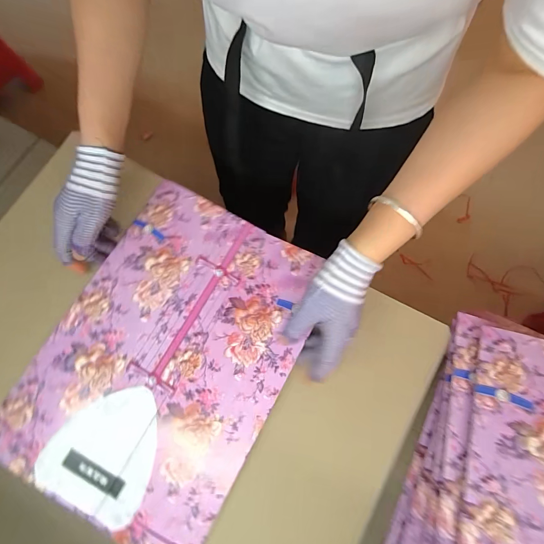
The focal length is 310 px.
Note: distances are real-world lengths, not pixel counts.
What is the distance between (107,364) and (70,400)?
0.182 feet

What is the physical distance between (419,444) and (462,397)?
0.282 feet

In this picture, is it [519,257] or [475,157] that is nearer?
[475,157]

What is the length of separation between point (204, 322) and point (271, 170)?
14.91 inches

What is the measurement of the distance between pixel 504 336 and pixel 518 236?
1426mm

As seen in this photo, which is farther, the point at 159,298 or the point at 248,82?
the point at 248,82

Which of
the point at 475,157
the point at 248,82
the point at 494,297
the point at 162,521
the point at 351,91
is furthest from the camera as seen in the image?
the point at 494,297

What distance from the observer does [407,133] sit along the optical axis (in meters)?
0.487

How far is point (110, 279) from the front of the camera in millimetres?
401

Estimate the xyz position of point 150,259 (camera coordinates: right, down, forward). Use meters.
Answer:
(-0.162, -0.016, 0.409)

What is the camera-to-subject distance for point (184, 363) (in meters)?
0.380

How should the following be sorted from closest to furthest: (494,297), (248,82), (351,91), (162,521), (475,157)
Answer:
(475,157) → (162,521) → (351,91) → (248,82) → (494,297)

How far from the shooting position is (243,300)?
39.8 cm

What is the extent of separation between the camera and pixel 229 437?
35.5cm

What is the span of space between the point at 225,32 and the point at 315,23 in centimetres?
21.7

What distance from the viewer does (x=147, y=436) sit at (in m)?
0.360

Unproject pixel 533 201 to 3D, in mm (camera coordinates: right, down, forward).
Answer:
(1279, -346, 1578)

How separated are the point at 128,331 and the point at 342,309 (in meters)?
0.262

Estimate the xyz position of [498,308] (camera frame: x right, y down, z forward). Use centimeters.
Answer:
(88.4, 14.2, 125.6)

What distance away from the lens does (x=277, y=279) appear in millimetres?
403

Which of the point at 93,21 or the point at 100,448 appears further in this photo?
the point at 100,448

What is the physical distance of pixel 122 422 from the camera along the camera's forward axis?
1.188 ft

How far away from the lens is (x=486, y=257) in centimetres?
143.7
